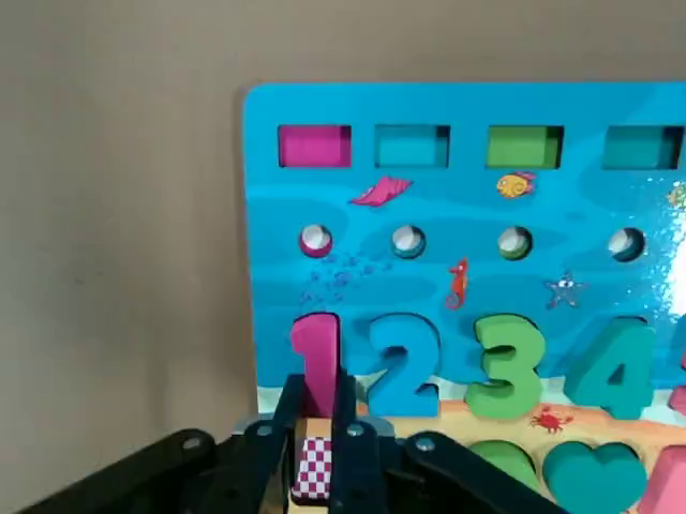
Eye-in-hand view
What is the range offset of point column 65, row 322 behind point column 638, row 221 (inches)?
Answer: 0.9 inches
How far from the camera would you say the board at column 450, row 215 is (inches)?
Answer: 5.7 inches
Does point column 208, row 448 appear closer to the camera than point column 47, row 187 in this picture?
Answer: Yep
Tell me the distance from the viewpoint to point column 391, row 89. (in inches)
Answer: 5.3 inches
Tell me the distance between the board at column 450, row 215 and point column 47, row 187. (in inches)
Answer: 5.8 inches
Give me the depth of point column 533, row 457. (in inches)
Answer: 6.5 inches
Say whether point column 482, row 288 is located less than 13 inches from the camera that shot this.
Answer: Yep
